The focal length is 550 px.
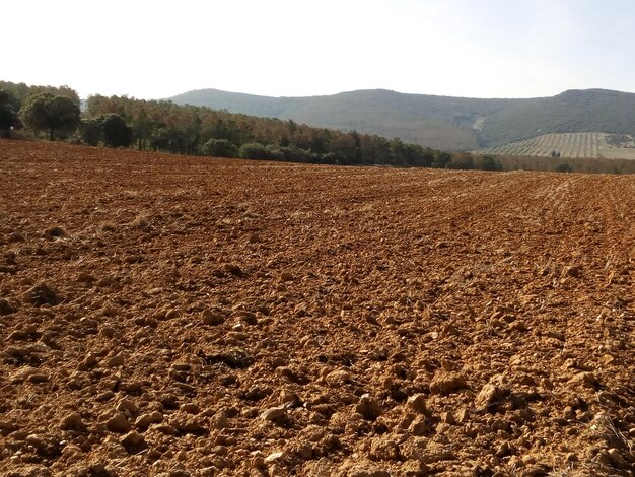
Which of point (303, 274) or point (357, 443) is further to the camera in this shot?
point (303, 274)

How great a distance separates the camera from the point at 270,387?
4.27m

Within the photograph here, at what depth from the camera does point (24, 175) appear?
635 inches

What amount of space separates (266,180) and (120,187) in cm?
572

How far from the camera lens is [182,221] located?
1056 cm

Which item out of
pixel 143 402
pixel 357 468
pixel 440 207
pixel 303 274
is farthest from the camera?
pixel 440 207

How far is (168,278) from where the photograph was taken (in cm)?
695

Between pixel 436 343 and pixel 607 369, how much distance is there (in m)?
1.39

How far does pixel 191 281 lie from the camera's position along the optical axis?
22.7 feet

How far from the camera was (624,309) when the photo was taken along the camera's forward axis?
5.70 metres

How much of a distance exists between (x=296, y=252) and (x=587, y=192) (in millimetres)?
13330

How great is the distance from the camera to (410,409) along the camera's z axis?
3.86 m

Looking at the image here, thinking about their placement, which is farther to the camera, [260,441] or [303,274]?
[303,274]

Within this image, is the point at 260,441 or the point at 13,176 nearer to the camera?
the point at 260,441

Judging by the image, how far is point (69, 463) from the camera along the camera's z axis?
3352 mm

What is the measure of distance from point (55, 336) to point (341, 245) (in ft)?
16.1

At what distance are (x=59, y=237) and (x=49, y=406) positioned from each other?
5.36 m

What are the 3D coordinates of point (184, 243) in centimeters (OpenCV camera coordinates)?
(-216, 7, 893)

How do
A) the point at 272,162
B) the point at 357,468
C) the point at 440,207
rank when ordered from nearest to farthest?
the point at 357,468 < the point at 440,207 < the point at 272,162

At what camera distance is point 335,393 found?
4.15m

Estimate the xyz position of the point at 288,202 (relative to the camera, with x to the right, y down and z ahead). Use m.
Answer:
(-0.72, -0.90, 13.83)

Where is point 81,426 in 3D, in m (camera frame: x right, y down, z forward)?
(-1.59, 1.27, 3.73)

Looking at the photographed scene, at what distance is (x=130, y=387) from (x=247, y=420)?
1044 mm
